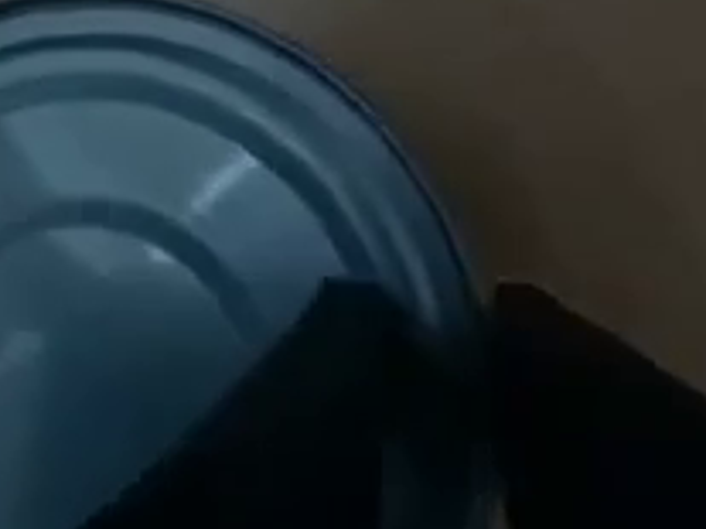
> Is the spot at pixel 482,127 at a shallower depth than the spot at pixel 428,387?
no
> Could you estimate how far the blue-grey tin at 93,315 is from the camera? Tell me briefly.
I'd say 0.11 m.
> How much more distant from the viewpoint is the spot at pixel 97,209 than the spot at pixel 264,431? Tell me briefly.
by 0.03 m
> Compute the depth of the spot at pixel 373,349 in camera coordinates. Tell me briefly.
0.09 m from the camera.
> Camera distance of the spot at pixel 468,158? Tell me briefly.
0.13 m, roughly.
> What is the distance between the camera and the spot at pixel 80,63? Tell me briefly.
About 0.10 m from the camera.
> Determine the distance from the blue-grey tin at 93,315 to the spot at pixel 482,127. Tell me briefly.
I'd say 0.05 m.
